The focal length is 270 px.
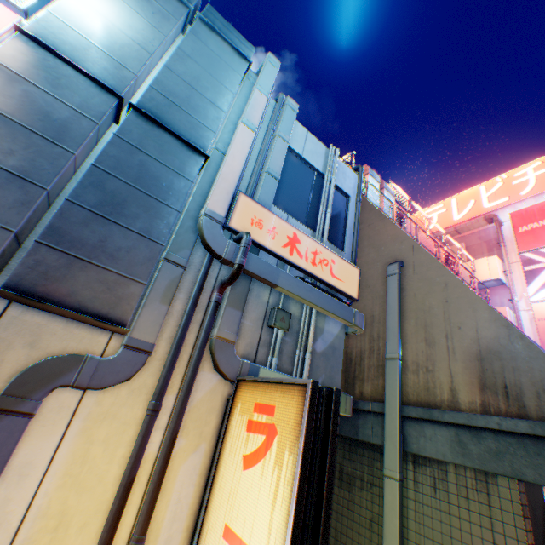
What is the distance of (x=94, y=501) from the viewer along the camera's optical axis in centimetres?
255

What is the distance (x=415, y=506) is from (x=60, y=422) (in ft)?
18.0

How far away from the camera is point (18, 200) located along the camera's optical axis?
2451mm

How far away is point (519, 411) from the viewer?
13.4ft

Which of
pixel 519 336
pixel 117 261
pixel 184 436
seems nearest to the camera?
pixel 117 261

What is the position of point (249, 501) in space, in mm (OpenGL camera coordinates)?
(-194, -1974, -2344)

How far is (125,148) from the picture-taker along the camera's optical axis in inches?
124

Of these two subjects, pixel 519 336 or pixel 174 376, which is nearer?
pixel 174 376

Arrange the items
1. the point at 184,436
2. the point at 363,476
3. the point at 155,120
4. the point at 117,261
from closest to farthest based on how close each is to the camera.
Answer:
the point at 117,261 < the point at 184,436 < the point at 155,120 < the point at 363,476

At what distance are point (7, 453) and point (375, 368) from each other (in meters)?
6.16

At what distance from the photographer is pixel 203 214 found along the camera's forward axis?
11.9 ft

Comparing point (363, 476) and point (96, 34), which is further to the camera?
point (363, 476)

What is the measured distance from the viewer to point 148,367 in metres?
3.11

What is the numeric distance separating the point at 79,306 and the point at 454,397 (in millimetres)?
5836

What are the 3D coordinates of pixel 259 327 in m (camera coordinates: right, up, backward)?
(-0.20, -0.83, -4.11)

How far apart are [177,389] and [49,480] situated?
1.26 m

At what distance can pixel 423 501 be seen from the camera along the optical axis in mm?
4559

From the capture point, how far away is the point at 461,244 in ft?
88.4

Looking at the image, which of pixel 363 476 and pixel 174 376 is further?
pixel 363 476

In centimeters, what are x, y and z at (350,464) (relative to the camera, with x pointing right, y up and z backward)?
(166, -410, -582)

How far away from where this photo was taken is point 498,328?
15.6ft

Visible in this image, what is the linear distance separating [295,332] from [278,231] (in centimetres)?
169

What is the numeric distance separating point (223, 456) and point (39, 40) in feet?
15.8
